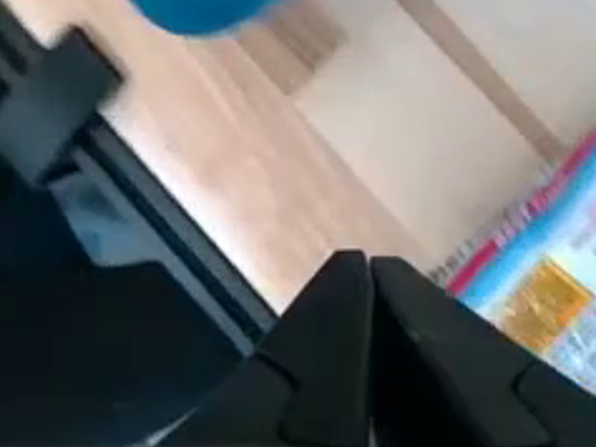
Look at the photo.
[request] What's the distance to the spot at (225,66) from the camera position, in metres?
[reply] 0.242 metres
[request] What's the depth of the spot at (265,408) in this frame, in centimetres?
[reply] 6.6 centimetres
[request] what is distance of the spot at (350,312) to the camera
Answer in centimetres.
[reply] 8.5 centimetres
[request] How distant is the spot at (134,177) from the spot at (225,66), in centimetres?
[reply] 5.1 centimetres
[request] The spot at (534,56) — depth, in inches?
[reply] 8.1 inches
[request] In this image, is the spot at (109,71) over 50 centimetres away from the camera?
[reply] no
